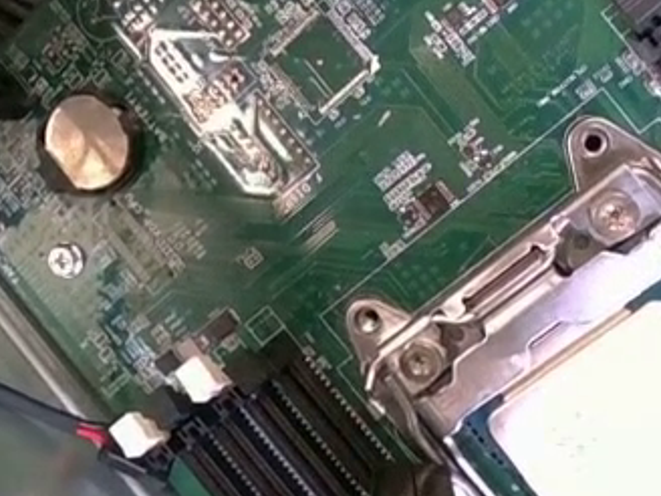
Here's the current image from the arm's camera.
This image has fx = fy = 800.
Give an estimate of the distance between point (502, 396) and point (432, 456).
A) 3.6 inches
B) 0.8 inches
C) 7.4 inches
D) 1.7 inches
B) 0.8 inches
Give an estimate of the distance between point (422, 170) and point (416, 124). Report lengths in inches.
0.4 inches
Give an estimate of the distance between point (105, 224) and point (476, 273).
A) 1.7 inches
B) 3.2 inches
C) 6.1 inches
B) 3.2 inches
How much distance separates the camera from point (422, 170)?
A) 8.9 inches
B) 4.2 inches
C) 2.9 inches
D) 6.1 inches
D) 6.1 inches
